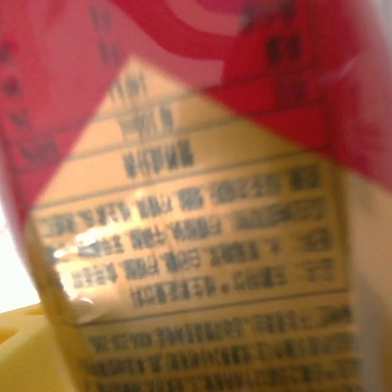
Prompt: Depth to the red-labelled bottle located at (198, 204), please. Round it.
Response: approximately 5 centimetres

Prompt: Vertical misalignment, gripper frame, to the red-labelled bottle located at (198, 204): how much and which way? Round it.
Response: up 5 centimetres

